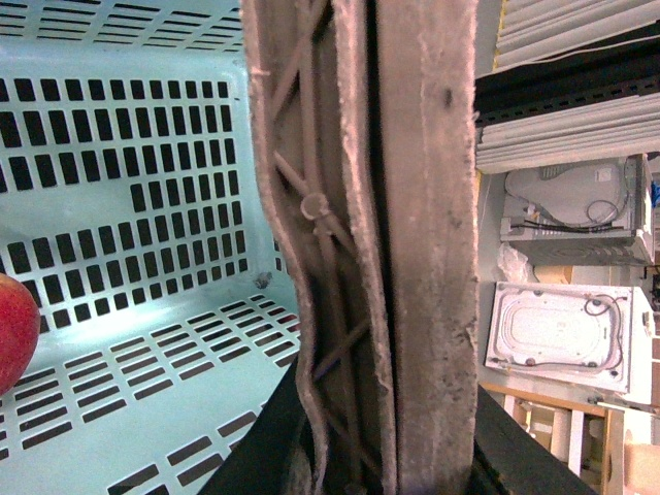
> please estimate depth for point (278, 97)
It's roughly 7.0 cm from the lens.
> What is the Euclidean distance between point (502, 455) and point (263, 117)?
Just about 6.8 cm.
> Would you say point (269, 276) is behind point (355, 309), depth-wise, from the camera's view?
yes
